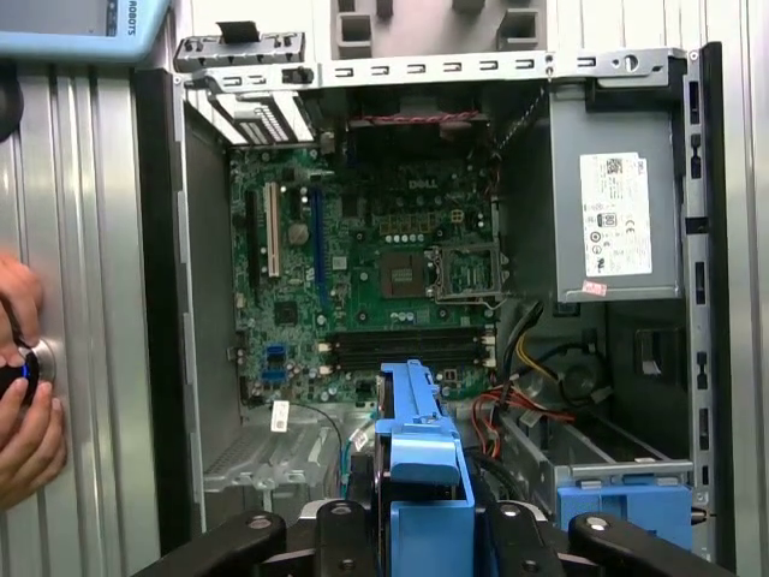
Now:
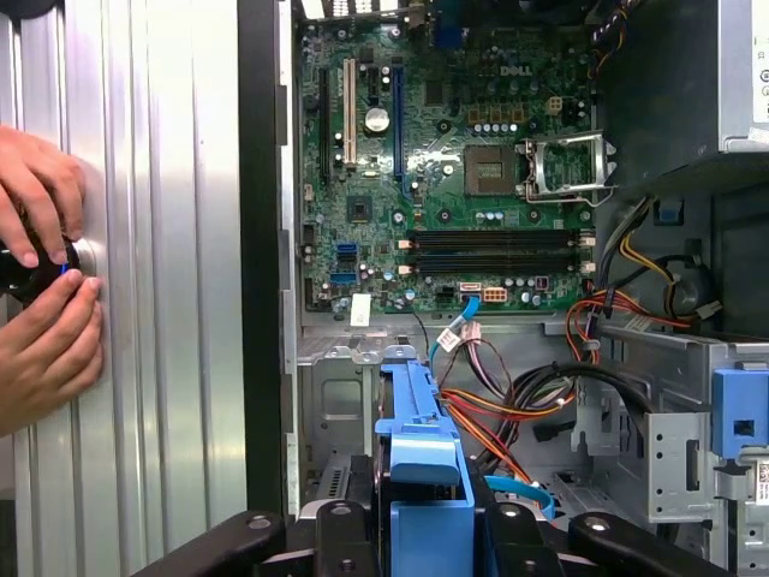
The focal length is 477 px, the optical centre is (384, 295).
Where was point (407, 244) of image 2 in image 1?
[327, 347]
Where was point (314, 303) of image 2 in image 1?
[249, 398]
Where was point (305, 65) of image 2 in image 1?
[234, 185]
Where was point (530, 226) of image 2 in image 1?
[439, 324]
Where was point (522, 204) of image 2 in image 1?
[431, 305]
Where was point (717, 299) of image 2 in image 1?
[609, 385]
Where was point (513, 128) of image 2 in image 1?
[420, 237]
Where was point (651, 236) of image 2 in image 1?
[551, 327]
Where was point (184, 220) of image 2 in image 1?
[133, 322]
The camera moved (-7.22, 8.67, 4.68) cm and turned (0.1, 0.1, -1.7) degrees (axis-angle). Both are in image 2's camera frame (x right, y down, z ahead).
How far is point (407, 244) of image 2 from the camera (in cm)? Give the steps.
In image 1: (327, 347)
Lens distortion: small
With the camera's turn undone = (327, 347) rotated by (-0.1, -0.1, 1.7) degrees = (325, 346)
Disparity in y = 346 - 244 = 102 px
Pixels from centre = 346 - 295 = 51 px
Depth = (focal length * move down - pixels from centre * move ahead) / disparity = (477 * 8.67 - 51 * 4.68) / 102 = (4135.59 - 238.68) / 102 = 3896.91 / 102 = 38.2 cm
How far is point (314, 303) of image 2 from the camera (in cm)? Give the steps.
In image 1: (249, 398)
Lens distortion: small
With the camera's turn undone = (249, 398) rotated by (-0.1, -0.1, 1.7) degrees = (245, 395)
Disparity in y = 395 - 303 = 92 px
Pixels from centre = 395 - 295 = 100 px
Depth = (focal length * move down - pixels from centre * move ahead) / disparity = (477 * 8.67 - 100 * 4.68) / 92 = (4135.59 - 468) / 92 = 3667.59 / 92 = 39.9 cm
